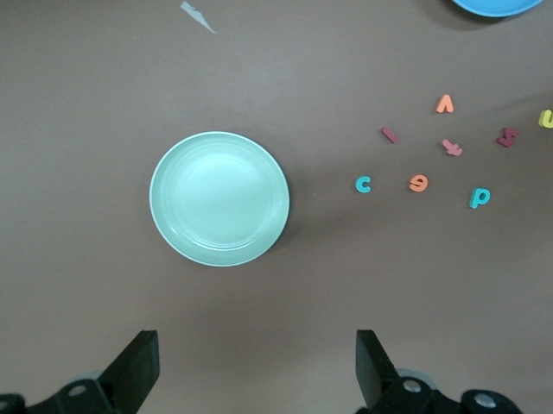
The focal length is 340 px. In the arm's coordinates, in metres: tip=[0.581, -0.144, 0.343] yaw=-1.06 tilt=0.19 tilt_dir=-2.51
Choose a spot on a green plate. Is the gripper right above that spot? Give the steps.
Green plate: at (219, 196)
Where the gripper would land: (266, 190)
Error right in the image ≈ -0.069 m
Error up in the image ≈ -0.006 m
Image right, in the arm's axes = (cos(yaw), sin(yaw)) = (cos(-1.06), sin(-1.06)) = (0.489, -0.872)
Image up, in the arm's axes = (-sin(yaw), cos(yaw)) = (0.872, 0.489)
Move = error right * image right + error up * image up = -0.069 * (0.489, -0.872) + (-0.006) * (0.872, 0.489) = (-0.039, 0.057) m
Goal = tip + move = (0.581, -0.144) + (-0.039, 0.057) = (0.542, -0.087) m
Distance to move = sqrt((-0.039)^2 + 0.057^2) = 0.069 m
Lined up (within 0.02 m)? 0.069 >= 0.02, so no
